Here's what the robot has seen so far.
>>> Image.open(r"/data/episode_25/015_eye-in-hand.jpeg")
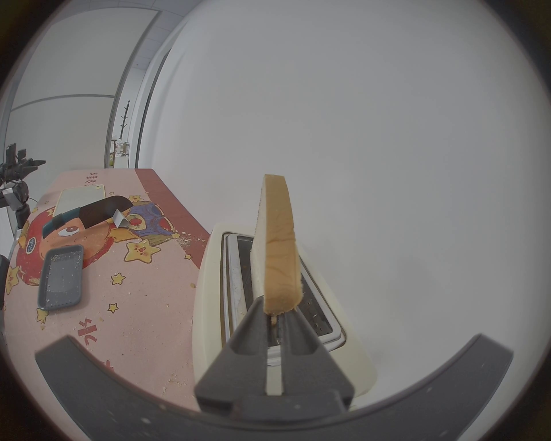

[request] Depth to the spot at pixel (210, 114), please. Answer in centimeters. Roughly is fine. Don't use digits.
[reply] thirty-seven centimetres
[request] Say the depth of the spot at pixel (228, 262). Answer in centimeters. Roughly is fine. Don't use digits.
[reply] fourteen centimetres
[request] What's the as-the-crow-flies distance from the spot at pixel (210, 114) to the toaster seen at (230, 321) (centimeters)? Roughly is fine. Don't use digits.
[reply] fifty-one centimetres
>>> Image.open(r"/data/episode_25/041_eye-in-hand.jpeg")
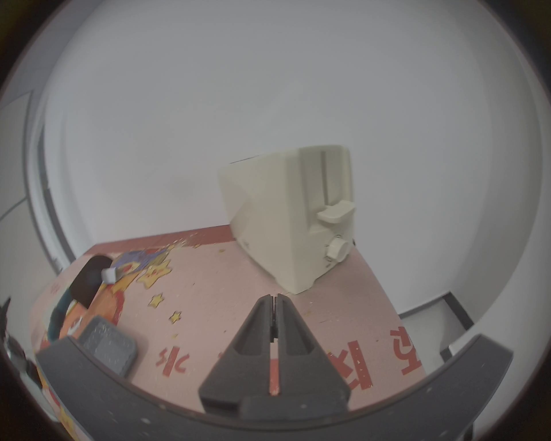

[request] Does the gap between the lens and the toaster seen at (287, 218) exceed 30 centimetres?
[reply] no
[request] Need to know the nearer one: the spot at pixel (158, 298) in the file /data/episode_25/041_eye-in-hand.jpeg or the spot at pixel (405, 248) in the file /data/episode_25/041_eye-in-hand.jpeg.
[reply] the spot at pixel (158, 298) in the file /data/episode_25/041_eye-in-hand.jpeg
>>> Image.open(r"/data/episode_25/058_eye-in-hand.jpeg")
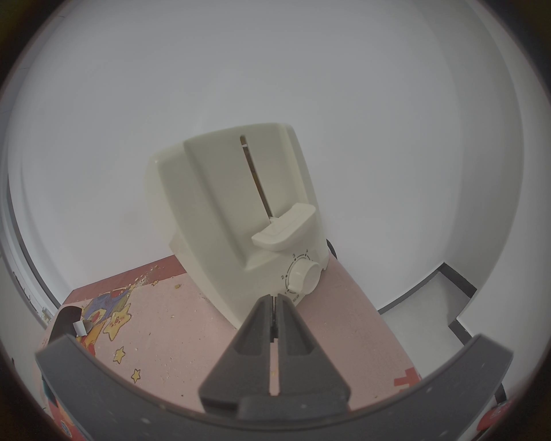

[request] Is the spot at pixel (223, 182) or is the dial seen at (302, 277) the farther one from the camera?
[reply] the dial seen at (302, 277)
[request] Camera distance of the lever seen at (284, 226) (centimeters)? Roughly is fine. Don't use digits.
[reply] nine centimetres
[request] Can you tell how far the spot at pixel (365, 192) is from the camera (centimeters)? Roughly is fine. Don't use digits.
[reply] thirty-three centimetres
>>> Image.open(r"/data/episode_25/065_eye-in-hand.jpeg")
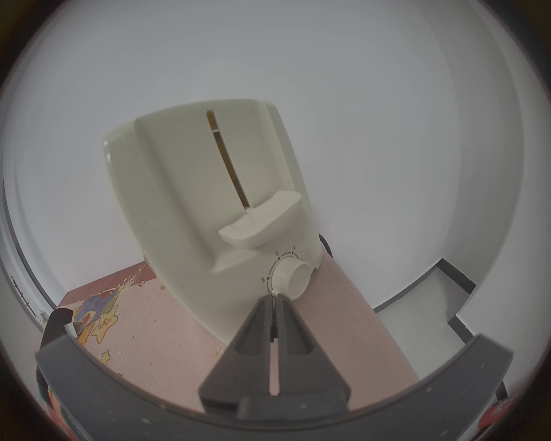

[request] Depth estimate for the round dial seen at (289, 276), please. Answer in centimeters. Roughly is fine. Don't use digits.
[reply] nine centimetres
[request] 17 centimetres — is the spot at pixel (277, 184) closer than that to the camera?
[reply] yes
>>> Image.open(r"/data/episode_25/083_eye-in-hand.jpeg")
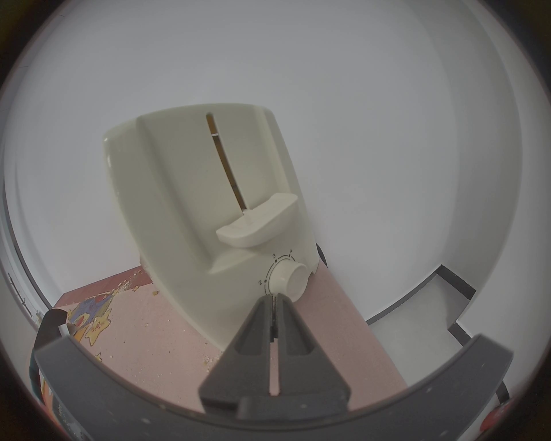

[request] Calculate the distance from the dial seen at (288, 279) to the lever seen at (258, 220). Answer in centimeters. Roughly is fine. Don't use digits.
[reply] five centimetres
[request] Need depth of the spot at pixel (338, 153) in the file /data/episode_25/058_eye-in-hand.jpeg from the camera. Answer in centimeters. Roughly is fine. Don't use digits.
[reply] twenty-nine centimetres
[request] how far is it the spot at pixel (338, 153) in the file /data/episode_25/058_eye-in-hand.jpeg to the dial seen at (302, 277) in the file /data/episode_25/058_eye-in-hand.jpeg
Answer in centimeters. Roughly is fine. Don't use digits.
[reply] twenty-nine centimetres
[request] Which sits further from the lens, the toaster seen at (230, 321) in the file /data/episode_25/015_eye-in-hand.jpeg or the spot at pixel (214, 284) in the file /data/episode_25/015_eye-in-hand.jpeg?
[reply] the spot at pixel (214, 284) in the file /data/episode_25/015_eye-in-hand.jpeg
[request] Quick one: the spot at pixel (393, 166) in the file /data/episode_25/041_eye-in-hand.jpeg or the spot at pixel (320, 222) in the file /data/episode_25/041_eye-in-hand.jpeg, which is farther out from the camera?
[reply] the spot at pixel (393, 166) in the file /data/episode_25/041_eye-in-hand.jpeg
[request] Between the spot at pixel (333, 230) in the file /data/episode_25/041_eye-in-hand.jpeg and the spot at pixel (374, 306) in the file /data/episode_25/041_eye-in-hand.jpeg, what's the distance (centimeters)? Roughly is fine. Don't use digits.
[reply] ten centimetres
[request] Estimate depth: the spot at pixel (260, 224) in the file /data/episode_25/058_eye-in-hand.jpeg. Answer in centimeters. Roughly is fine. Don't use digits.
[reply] ten centimetres
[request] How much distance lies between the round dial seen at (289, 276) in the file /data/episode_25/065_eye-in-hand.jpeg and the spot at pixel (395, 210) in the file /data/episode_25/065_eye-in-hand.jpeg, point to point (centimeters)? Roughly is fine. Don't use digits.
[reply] forty-three centimetres
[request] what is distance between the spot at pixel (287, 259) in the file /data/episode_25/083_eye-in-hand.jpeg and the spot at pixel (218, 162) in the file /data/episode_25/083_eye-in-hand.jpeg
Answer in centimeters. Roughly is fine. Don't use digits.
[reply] eight centimetres
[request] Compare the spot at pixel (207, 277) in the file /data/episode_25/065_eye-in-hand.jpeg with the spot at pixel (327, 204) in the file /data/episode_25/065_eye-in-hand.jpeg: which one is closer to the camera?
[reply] the spot at pixel (207, 277) in the file /data/episode_25/065_eye-in-hand.jpeg
